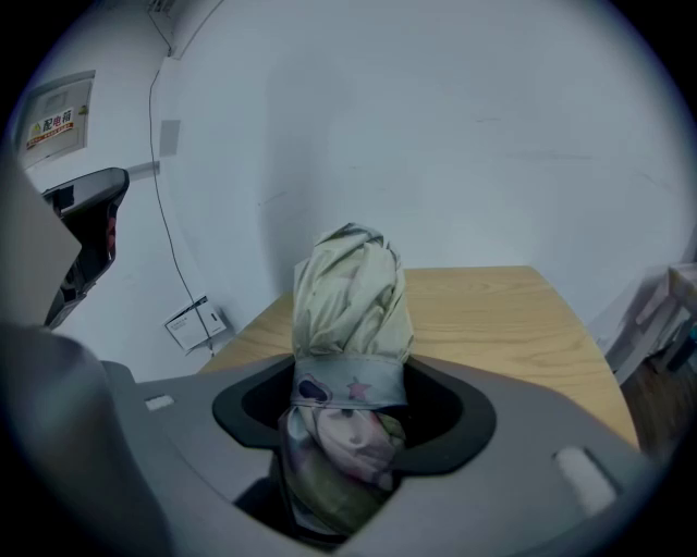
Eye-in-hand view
Operator: So which is further, point (353, 133) or point (326, 214)? Answer in a sentence.
Robot: As for point (353, 133) and point (326, 214), the farther away is point (326, 214).
Operator: At what distance from the camera does point (376, 137) appear? Answer in a sentence.
Robot: In camera coordinates, point (376, 137) has a depth of 26.7 centimetres.
Operator: What's the camera depth reading for point (463, 271)? Answer in a sentence.
Robot: The depth at point (463, 271) is 30.3 centimetres.
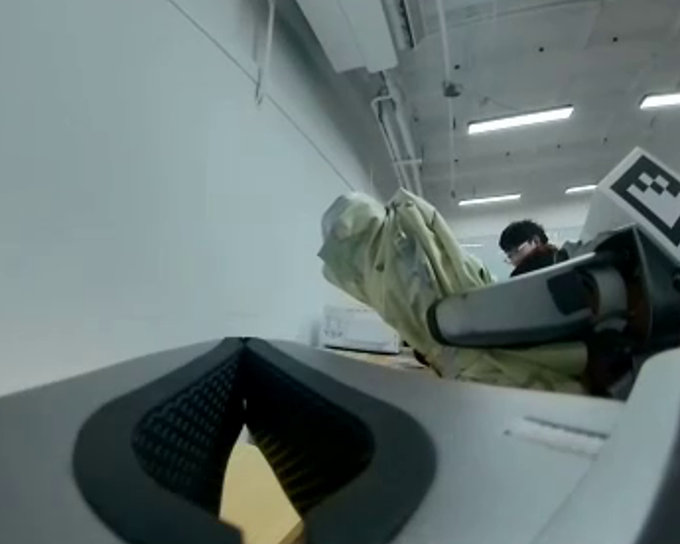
Operator: So which is further, point (338, 113) or the umbrella at (408, 280)? Answer in a sentence.
Robot: As for point (338, 113) and the umbrella at (408, 280), the farther away is point (338, 113).
Operator: At what distance from the camera does point (269, 140) appear? Answer in a sentence.
Robot: In camera coordinates, point (269, 140) has a depth of 138.2 centimetres.
Operator: What's the camera depth reading for point (249, 109)? Answer in a sentence.
Robot: The depth at point (249, 109) is 120.1 centimetres.
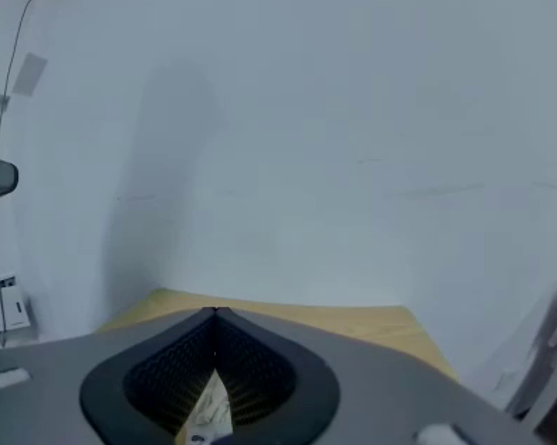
Operator: So which is further, point (79, 307) or point (88, 109)? Answer in a sentence.
Robot: As for point (79, 307) and point (88, 109), the farther away is point (79, 307).
Operator: At what distance from the camera does point (257, 234) appear? Answer in a sentence.
Robot: In camera coordinates, point (257, 234) has a depth of 44.7 centimetres.
Operator: What's the camera depth reading for the tabletop at (340, 326)? Answer in a sentence.
Robot: The depth at the tabletop at (340, 326) is 38.5 centimetres.
